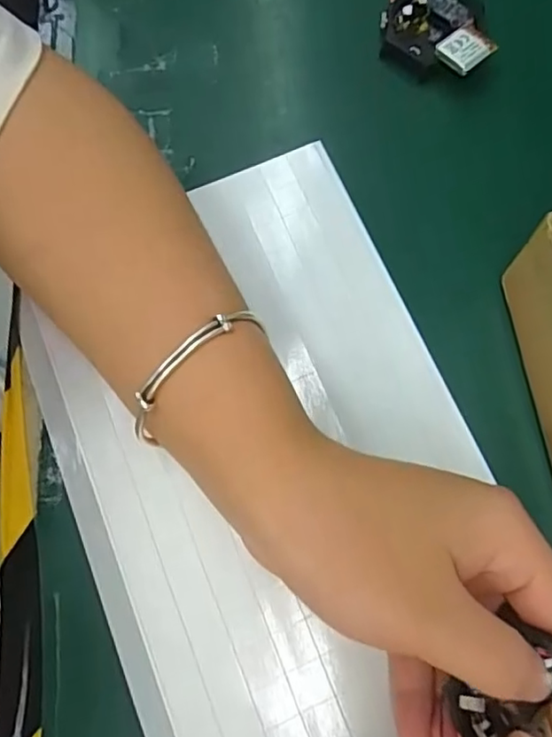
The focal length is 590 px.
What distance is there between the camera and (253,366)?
8.19 inches

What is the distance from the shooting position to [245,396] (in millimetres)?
204

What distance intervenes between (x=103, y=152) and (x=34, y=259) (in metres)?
0.048

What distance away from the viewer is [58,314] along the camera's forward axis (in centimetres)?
23.0

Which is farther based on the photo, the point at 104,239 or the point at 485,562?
the point at 104,239

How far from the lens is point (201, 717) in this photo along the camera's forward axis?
0.243 metres

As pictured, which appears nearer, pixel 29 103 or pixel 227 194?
pixel 29 103

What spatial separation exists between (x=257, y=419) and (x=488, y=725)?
5.05 inches

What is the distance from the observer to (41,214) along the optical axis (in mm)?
211

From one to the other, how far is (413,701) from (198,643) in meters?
0.089

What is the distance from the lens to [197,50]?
299 mm

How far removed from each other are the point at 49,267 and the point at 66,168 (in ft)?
0.120

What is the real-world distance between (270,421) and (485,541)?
0.258 feet

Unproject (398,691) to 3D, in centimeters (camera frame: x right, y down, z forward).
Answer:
(4.4, 11.5, 21.9)

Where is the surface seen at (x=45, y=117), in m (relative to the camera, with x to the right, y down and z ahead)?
(-0.084, -0.092, 0.214)

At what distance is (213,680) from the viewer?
248 mm

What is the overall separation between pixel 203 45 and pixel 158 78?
2.9 centimetres

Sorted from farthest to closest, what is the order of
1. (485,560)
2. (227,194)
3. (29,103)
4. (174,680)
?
(227,194)
(174,680)
(29,103)
(485,560)

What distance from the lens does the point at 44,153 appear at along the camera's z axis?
21.0cm

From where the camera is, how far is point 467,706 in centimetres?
20.6

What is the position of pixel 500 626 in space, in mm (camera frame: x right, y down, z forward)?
(68, 78, 182)

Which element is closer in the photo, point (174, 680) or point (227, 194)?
point (174, 680)

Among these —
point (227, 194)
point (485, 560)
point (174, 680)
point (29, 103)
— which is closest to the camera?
point (485, 560)
